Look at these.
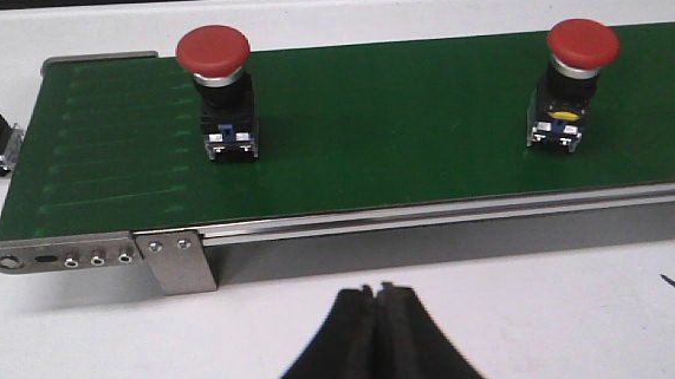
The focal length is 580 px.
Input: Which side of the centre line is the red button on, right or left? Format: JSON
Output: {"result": "left"}
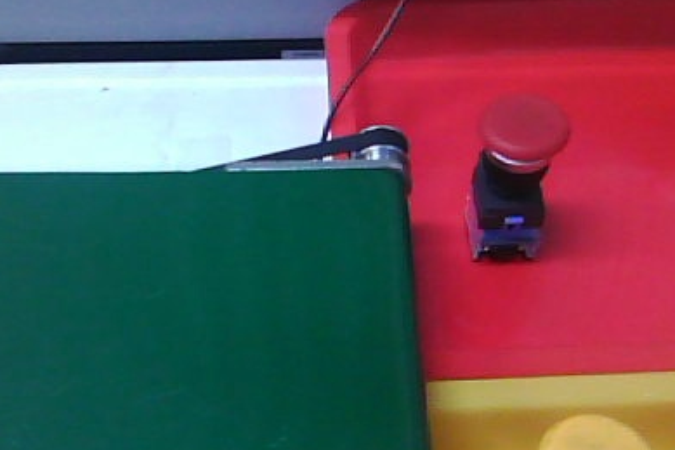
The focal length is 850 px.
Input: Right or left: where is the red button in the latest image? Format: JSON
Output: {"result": "right"}
